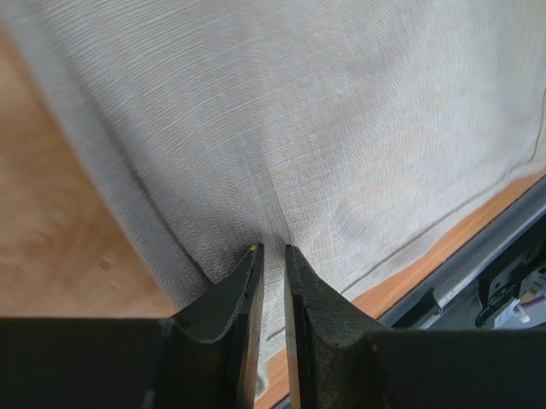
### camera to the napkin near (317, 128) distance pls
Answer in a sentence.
The camera is separated from the napkin near (317, 128) by 14.3 cm.

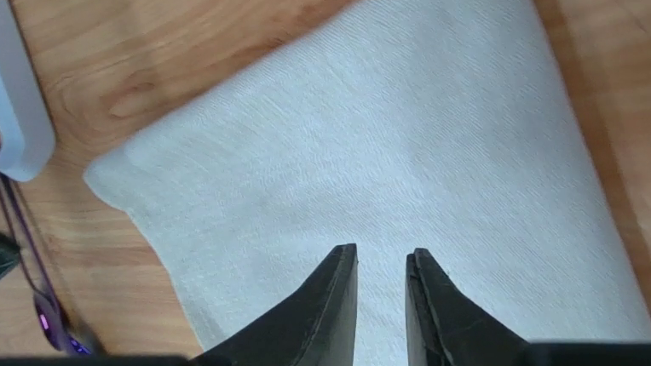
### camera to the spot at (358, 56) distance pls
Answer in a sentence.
The camera is separated from the spot at (358, 56) by 20.5 cm.

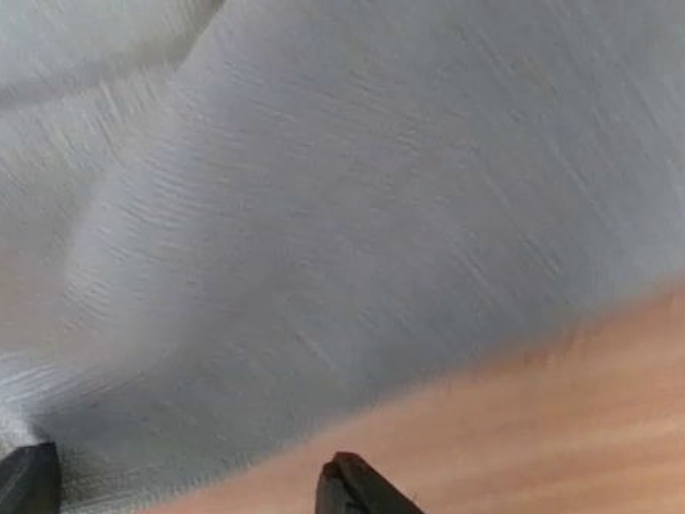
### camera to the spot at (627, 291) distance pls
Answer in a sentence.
The camera is separated from the spot at (627, 291) by 16.0 cm.

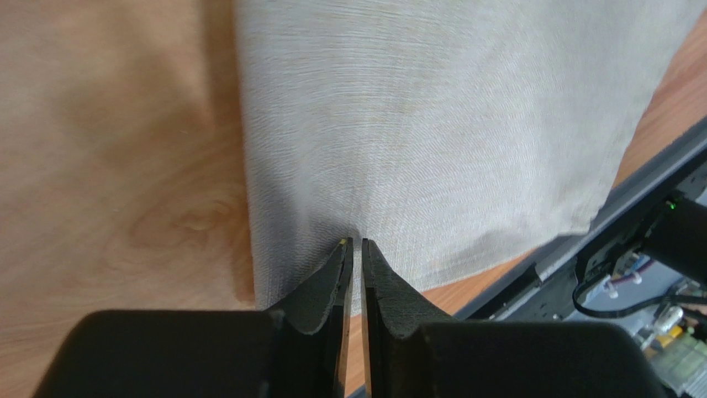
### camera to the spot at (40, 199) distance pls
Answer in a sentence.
The camera is separated from the spot at (40, 199) by 9.0 cm.

